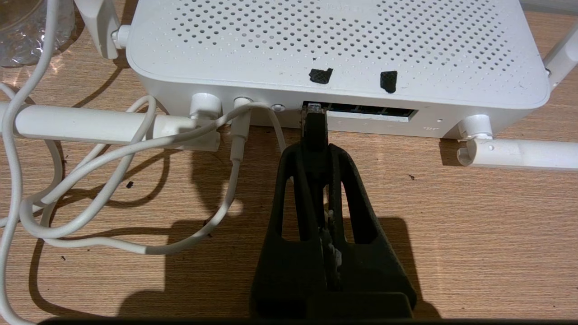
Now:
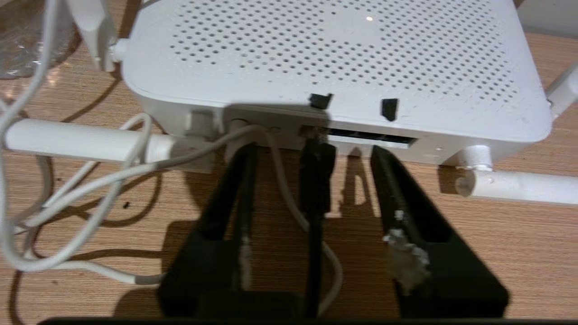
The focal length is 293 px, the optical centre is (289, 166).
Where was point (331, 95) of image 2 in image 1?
[331, 69]
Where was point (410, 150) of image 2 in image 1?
[411, 123]
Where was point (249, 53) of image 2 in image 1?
[248, 33]
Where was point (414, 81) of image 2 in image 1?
[412, 54]
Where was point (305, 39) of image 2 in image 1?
[303, 17]
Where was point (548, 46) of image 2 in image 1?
[548, 20]
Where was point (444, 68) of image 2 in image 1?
[441, 40]
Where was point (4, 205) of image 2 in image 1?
[20, 185]
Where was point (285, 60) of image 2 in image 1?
[284, 38]
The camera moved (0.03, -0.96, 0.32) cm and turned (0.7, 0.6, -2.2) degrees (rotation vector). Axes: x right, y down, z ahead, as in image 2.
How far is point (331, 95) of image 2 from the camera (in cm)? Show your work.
Same point in image 1: (331, 69)
Lens distortion: small
Corrected for the turn = (331, 69) rotated by (-0.7, -0.6, 2.2) degrees = (331, 75)
Shift in y = 75 − 95 = -20 px
Pixels from centre = 75 − 166 = -91 px
Depth = (focal length × move down − pixels from centre × move ahead) ÷ shift = (293 × (-0.96) − (-91) × 0.32) ÷ (-20) = (-281.28 − (-29.12)) ÷ (-20) = -252.16 ÷ (-20) = 12.6 cm
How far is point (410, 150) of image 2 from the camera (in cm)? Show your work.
Same point in image 1: (411, 123)
Lens distortion: small
Corrected for the turn = (411, 123) rotated by (-0.7, -0.6, 2.2) degrees = (409, 131)
Shift in y = 131 − 150 = -19 px
Pixels from centre = 131 − 166 = -35 px
Depth = (focal length × move down − pixels from centre × move ahead) ÷ shift = (293 × (-0.96) − (-35) × 0.32) ÷ (-19) = (-281.28 − (-11.2)) ÷ (-19) = -270.08 ÷ (-19) = 14.2 cm
